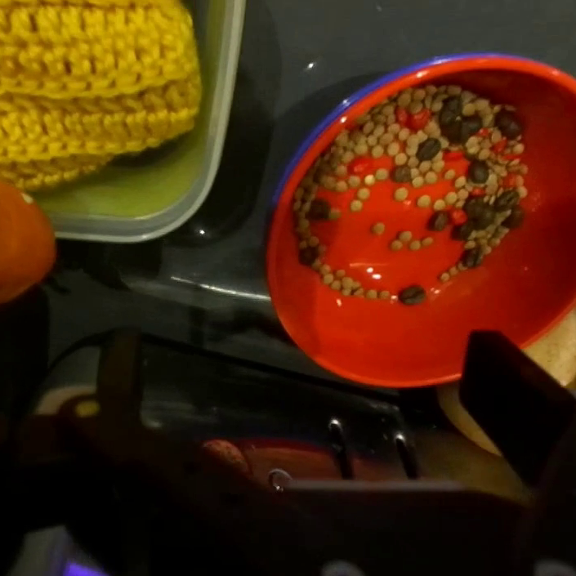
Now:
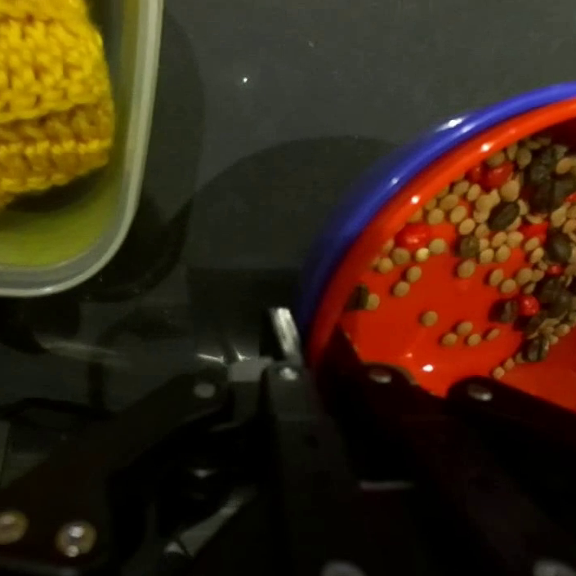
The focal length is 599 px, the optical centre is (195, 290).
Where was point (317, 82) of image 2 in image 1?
[391, 50]
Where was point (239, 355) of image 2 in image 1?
hidden
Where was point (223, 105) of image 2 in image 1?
[300, 73]
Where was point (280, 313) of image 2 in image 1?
moved
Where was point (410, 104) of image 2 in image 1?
hidden
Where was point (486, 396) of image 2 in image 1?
on the gripper
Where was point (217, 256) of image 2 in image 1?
hidden
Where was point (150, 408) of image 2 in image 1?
on the gripper
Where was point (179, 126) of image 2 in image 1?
[259, 92]
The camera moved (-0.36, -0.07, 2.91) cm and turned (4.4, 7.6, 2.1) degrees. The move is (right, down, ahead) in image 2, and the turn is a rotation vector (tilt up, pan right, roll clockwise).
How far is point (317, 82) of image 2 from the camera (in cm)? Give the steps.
Match in image 1: (391, 50)
Lens distortion: small
With the camera's turn undone = (391, 50) rotated by (-4.4, -7.6, -2.1) degrees = (295, 103)
Disparity in x = 295 - 317 = -22 px
Pixels from centre = 295 - 195 = 100 px
Depth = (focal length × move right - pixels from centre × move ahead) / disparity = (599 × (-0.36) - 100 × 2.91) / (-22) = (-215.64 - 291) / (-22) = -506.64 / (-22) = 23.0 cm
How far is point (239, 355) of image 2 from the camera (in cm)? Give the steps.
Match in image 1: hidden, so can't triangulate
Depth by eye ≈ 27.5 cm
